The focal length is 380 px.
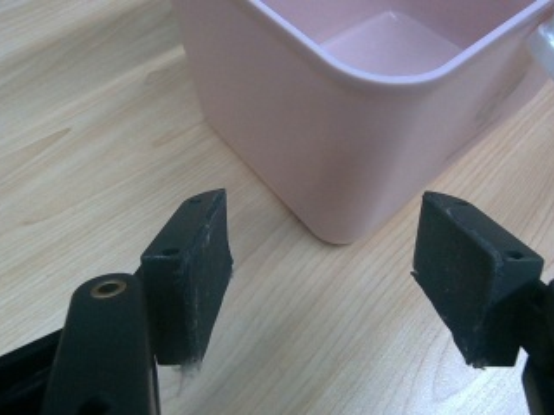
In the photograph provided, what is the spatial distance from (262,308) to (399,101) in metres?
0.13

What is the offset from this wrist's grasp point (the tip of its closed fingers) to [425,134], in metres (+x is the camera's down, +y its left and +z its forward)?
(-0.037, -0.046, 0.035)

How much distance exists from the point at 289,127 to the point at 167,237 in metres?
0.10

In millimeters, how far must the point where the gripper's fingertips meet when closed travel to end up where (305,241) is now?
108

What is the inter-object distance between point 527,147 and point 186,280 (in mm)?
268

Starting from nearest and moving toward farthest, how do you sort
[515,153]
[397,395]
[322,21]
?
[397,395], [515,153], [322,21]

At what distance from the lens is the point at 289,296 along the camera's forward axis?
0.20 m

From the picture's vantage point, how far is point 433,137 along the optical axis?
159 mm

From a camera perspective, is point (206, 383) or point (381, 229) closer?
point (206, 383)

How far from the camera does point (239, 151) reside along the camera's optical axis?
23.9cm

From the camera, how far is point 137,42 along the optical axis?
31.4cm

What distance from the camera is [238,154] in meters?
0.25

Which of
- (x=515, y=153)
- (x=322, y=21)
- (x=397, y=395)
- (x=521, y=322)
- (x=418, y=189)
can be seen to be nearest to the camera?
(x=521, y=322)

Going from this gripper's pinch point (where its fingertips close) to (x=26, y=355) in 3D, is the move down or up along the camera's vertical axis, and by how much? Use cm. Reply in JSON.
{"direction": "down", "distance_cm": 1.8}

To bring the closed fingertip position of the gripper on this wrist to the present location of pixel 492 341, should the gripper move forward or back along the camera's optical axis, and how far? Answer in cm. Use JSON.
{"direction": "back", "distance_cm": 3.6}

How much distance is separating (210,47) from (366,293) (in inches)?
5.96

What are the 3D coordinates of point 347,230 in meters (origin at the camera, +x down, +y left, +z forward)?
(0.012, -0.038, 0.200)

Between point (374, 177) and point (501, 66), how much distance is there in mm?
66

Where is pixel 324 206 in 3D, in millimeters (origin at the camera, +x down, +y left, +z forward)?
(0, -24, 189)

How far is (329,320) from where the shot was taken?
0.20 metres

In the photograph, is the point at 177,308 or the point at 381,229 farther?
the point at 381,229

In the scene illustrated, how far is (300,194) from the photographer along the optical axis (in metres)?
0.20

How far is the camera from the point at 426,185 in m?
0.24

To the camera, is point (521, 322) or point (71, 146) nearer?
point (521, 322)

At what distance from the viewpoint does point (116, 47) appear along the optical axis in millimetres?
311

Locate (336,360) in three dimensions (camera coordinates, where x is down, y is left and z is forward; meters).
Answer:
(0.077, -0.030, 0.188)

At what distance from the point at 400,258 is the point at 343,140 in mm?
101
